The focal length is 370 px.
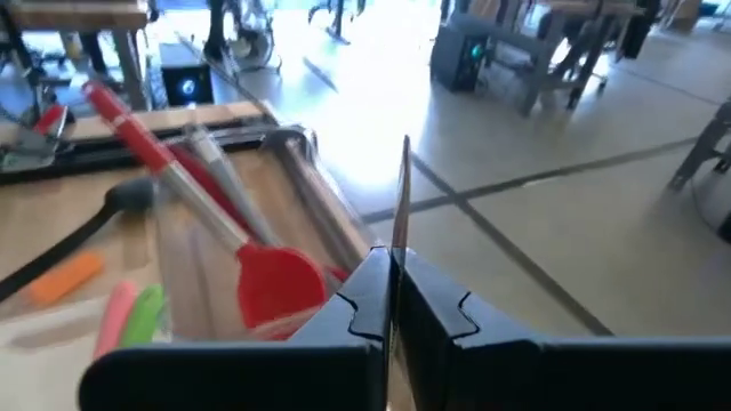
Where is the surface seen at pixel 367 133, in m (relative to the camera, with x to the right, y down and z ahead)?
(0.019, -0.469, 2.535)

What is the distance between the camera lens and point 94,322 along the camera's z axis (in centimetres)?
25.4

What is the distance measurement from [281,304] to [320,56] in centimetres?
387.2

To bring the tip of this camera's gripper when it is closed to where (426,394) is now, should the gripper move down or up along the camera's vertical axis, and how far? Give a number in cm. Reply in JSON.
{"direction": "down", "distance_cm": 2.0}

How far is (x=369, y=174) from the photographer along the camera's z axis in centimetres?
212.8

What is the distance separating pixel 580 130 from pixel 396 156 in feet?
5.311

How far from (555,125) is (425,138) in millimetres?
1174

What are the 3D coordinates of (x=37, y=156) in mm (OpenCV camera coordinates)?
(-419, -57, 471)

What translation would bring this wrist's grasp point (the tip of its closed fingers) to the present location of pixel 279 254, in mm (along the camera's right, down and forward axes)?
(-81, 25, 199)

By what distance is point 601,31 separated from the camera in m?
2.919

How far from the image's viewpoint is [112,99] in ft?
1.162

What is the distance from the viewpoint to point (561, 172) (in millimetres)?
2339

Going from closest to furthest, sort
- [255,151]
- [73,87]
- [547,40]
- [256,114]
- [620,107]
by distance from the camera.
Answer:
[255,151], [256,114], [73,87], [547,40], [620,107]

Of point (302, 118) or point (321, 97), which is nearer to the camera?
point (302, 118)

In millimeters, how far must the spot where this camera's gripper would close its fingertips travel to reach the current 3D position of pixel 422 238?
1653

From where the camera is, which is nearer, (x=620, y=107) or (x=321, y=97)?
(x=321, y=97)

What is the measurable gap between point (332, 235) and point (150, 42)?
2.145 metres

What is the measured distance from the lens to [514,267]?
1.639 metres

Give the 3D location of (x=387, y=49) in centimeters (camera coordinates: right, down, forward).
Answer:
(25.8, -167.8, 408.9)

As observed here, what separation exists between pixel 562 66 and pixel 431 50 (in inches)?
49.86

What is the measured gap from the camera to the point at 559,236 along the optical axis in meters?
1.835

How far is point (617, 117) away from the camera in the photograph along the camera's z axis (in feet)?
10.317

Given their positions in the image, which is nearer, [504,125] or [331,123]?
[331,123]

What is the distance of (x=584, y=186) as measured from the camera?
2.226 metres

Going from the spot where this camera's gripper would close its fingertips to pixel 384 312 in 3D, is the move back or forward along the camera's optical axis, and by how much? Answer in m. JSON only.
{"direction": "back", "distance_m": 0.041}

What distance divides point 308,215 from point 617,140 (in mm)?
3071

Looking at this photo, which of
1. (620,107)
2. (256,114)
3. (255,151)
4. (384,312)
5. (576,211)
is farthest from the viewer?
(620,107)
